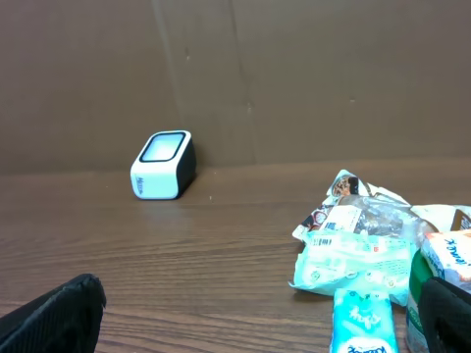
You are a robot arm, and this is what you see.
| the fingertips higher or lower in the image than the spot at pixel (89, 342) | higher |
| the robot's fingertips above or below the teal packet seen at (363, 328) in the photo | above |
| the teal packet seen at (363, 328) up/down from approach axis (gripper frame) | 0.147 m down |
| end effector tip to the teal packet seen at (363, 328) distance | 0.198 m |
